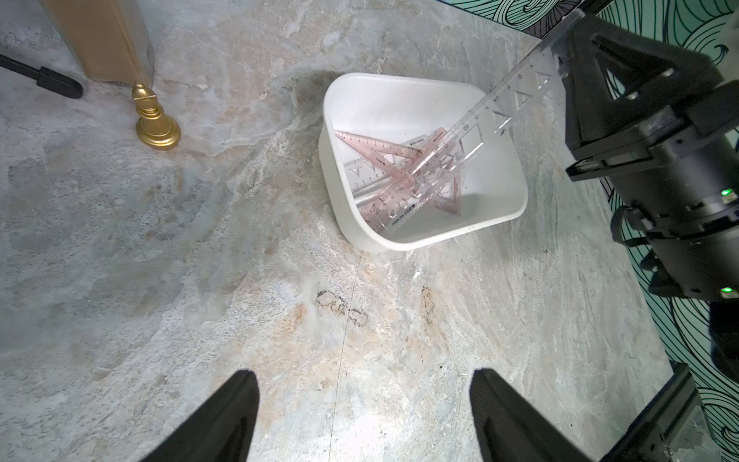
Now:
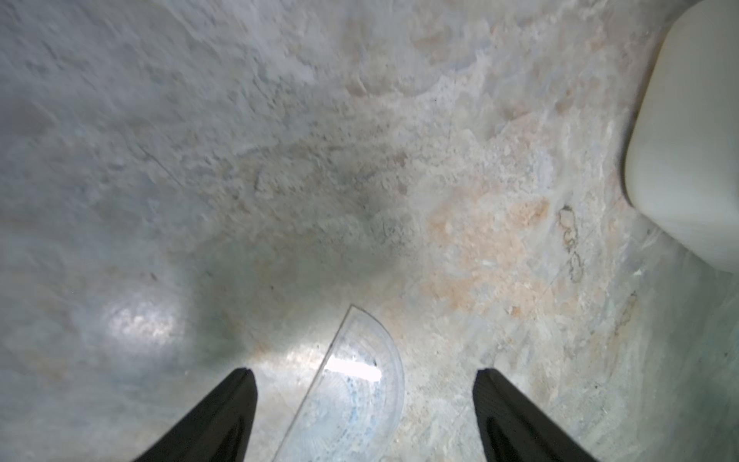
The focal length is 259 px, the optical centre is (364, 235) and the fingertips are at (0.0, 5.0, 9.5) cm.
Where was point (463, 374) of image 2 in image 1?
[309, 457]
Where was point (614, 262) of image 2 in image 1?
[390, 286]
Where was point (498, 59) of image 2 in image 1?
[201, 269]
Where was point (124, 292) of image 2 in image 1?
out of view
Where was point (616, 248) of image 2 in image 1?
[384, 278]
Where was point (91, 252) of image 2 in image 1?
out of view
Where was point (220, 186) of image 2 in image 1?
out of view
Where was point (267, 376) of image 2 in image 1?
out of view
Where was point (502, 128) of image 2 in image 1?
[232, 298]
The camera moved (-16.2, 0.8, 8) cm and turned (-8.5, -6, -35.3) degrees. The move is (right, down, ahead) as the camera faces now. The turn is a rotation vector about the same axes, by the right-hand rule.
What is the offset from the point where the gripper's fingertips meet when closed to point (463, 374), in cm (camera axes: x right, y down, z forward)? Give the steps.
In image 1: (309, 457)
Lens distortion: small
With the camera's turn undone = (309, 457) rotated by (8.5, 6, 35.3) degrees = (247, 339)
Disparity in x = 247 − 463 = -216 px
Pixels from centre = 247 − 364 = -117 px
Depth = (focal length × move right − pixels from centre × move ahead) / disparity = (259 × (-16.2) − (-117) × 8) / (-216) = (-4195.8 − (-936)) / (-216) = -3259.8 / (-216) = 15.1 cm
Right of the camera ≈ 5.8 cm
Down from the camera ≈ 7.6 cm
From the fingertips = (right, down, depth) − fingertips = (5.8, 7.6, 15.1) − (0.0, 5.0, 9.5) = (5.8, 2.6, 5.6) cm
Between the fingers? no
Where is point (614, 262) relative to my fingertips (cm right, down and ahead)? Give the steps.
In image 1: (390, 286)
Lens distortion: small
With the camera's turn undone = (390, 286) rotated by (8.5, 6, 35.3) degrees = (393, 263)
Disparity in x = 393 − 614 = -221 px
Pixels from centre = 393 − 364 = 29 px
Depth = (focal length × move right − pixels from centre × move ahead) / disparity = (259 × (-16.2) − 29 × 8) / (-221) = (-4195.8 − 232) / (-221) = -4427.8 / (-221) = 20.0 cm
Right of the camera = (x − centre x) × depth / focal length = (614 − 364) × 20.0 / 259 = 19.3 cm
Down from the camera = (y − centre y) × depth / focal length = (262 − 235) × 20.0 / 259 = 2.1 cm
From the fingertips = (right, down, depth) − fingertips = (19.3, 2.1, 20.0) − (0.0, 5.0, 9.5) = (19.3, -2.9, 10.5) cm
Between the fingers? no
